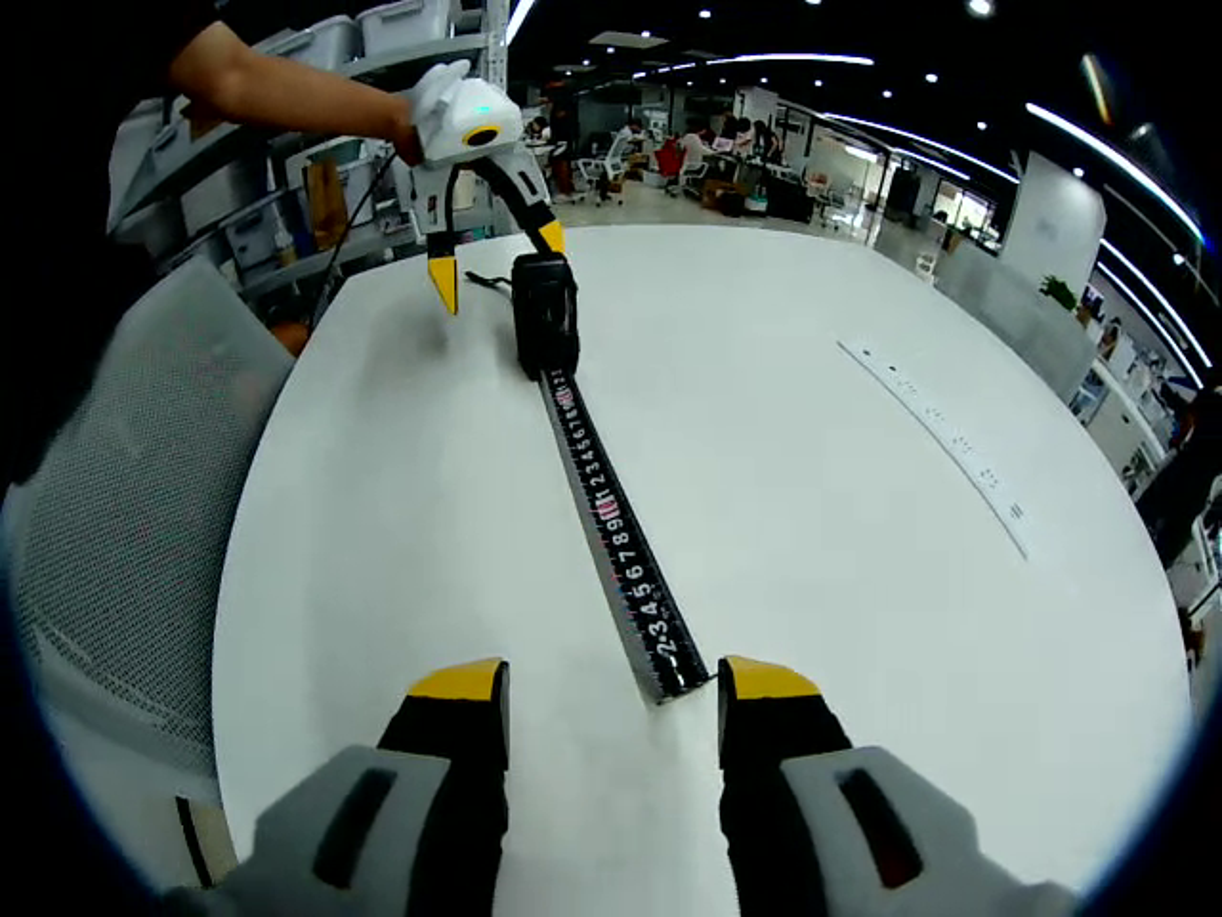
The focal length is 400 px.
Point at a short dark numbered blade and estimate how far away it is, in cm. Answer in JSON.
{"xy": [659, 644], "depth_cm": 16.5}
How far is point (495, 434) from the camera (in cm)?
26.2
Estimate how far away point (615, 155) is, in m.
3.402
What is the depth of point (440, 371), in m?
0.311
